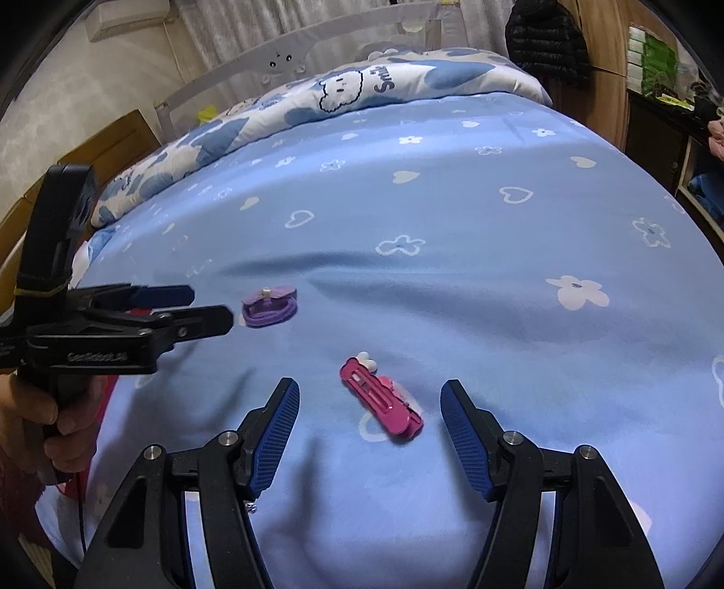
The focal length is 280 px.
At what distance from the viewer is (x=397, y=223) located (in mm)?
256

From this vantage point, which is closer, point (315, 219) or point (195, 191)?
point (315, 219)

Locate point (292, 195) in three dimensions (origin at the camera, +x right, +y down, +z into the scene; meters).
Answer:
(-0.108, -0.163, 0.363)

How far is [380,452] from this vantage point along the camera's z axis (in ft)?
0.425

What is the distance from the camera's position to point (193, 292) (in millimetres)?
209

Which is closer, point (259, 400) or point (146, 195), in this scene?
point (259, 400)

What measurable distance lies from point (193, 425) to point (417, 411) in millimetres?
163

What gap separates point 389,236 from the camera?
0.803 feet

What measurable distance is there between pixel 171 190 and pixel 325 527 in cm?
108.0

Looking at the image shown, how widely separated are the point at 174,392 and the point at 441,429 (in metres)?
0.213

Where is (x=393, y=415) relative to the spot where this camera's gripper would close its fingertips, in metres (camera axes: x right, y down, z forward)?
(0.011, 0.015, 0.001)

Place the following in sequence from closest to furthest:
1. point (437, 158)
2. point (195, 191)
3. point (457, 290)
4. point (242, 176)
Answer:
point (457, 290) < point (437, 158) < point (242, 176) < point (195, 191)

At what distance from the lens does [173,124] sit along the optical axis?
1193 mm

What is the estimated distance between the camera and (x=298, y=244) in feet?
0.901

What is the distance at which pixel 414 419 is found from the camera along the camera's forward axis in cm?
13.0

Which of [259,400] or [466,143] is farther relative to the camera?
[466,143]

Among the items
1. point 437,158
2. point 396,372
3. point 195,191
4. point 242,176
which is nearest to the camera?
point 396,372

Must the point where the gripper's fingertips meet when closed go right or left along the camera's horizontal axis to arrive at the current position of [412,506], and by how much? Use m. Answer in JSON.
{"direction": "right", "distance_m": 0.019}

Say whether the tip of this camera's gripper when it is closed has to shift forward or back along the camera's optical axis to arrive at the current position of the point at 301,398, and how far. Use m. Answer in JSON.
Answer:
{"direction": "forward", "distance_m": 0.035}

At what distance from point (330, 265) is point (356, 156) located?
27.7cm

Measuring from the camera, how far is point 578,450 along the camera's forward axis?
6.1cm

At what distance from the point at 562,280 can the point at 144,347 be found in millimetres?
248

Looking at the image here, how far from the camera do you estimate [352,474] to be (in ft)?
0.406

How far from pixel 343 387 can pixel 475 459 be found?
0.101 m

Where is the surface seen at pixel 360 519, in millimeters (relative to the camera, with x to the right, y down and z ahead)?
(-4, 98, 104)

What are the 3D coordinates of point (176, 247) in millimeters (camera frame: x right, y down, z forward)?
(-326, -108, 383)

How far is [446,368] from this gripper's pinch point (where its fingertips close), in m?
0.047
